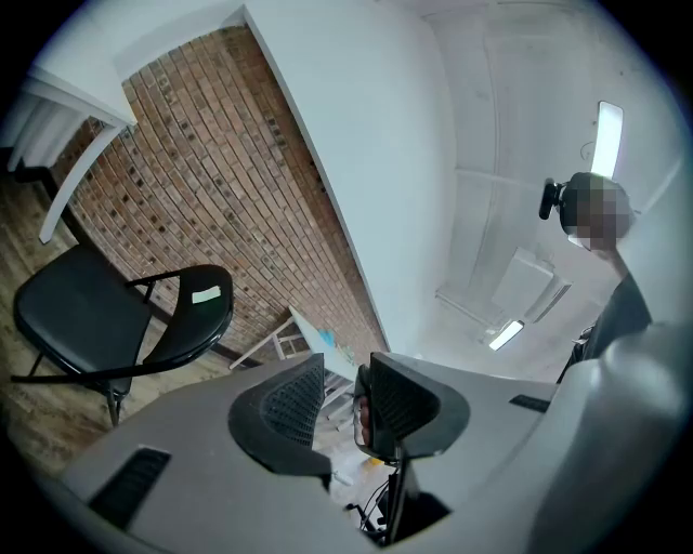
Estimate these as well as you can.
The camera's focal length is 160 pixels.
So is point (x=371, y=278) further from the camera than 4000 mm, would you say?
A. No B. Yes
A
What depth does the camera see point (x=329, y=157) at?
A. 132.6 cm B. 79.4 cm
B
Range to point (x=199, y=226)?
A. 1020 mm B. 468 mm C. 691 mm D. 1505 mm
C
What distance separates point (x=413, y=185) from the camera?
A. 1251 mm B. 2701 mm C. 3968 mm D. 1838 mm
A
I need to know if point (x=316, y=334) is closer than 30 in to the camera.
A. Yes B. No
B
